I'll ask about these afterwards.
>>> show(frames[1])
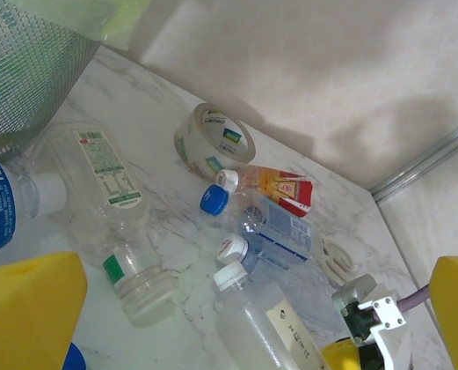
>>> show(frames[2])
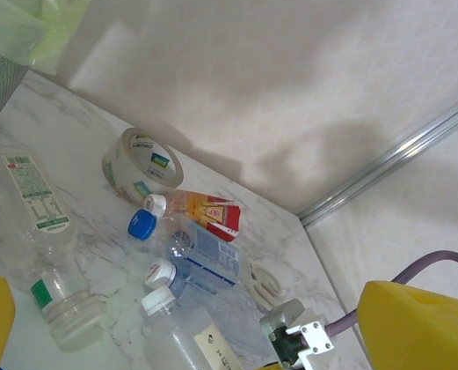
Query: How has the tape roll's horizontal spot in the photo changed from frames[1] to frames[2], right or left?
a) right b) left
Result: b)
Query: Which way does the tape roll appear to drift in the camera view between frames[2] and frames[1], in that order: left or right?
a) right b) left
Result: a)
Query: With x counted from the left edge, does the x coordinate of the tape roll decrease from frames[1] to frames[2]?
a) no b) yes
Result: b)
